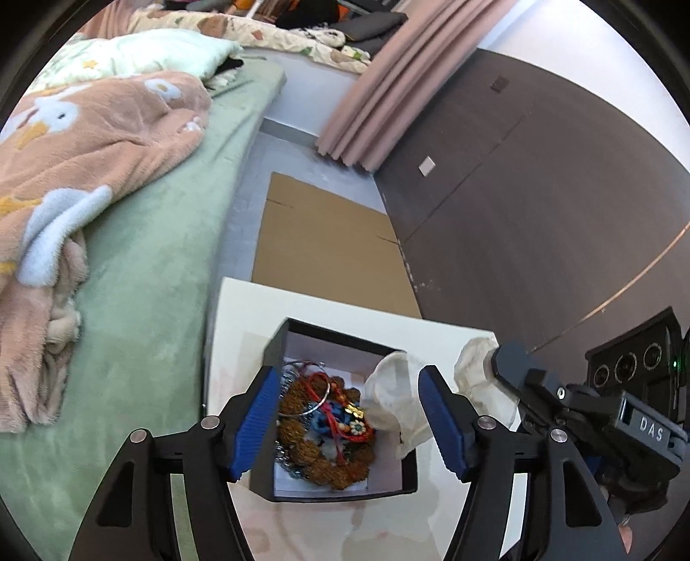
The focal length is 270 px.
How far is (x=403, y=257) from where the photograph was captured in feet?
4.06

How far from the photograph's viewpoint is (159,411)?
141 mm

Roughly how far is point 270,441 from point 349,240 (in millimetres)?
1044

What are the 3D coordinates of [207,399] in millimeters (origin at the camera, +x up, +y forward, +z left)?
(-73, 166, 103)

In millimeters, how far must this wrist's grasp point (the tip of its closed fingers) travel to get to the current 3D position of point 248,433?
64

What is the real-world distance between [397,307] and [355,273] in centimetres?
21.3

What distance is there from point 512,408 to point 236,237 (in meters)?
0.88

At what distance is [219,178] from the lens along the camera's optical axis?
305 millimetres

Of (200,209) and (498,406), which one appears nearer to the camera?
(498,406)

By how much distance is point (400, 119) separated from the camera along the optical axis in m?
1.22

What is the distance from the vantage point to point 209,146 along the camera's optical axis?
322mm

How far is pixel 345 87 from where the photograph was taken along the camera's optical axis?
3.717 feet

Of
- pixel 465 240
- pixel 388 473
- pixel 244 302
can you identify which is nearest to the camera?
pixel 388 473

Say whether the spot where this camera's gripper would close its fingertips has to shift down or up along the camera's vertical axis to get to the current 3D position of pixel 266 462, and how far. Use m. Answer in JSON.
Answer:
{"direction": "down", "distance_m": 0.053}

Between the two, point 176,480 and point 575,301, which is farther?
point 575,301

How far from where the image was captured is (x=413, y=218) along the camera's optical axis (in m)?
1.22

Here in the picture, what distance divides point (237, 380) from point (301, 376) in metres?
0.05

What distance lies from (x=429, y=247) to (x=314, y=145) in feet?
3.15

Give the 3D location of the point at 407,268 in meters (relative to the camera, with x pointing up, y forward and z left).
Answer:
(0.149, 1.203, -0.280)

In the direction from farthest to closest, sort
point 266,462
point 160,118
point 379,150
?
point 379,150 > point 160,118 > point 266,462

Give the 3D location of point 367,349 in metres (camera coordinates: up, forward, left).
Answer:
(-0.038, 0.202, -0.015)

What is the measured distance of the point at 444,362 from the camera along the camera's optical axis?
31.9 centimetres

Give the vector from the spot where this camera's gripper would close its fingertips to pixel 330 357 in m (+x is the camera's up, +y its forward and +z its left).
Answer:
(-0.011, 0.079, 0.013)

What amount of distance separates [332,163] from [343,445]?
62.14 inches

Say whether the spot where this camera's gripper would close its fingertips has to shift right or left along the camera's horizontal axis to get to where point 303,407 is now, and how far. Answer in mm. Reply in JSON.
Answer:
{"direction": "left", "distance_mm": 31}

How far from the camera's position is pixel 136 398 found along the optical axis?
13.4 centimetres

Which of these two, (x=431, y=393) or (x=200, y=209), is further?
(x=200, y=209)
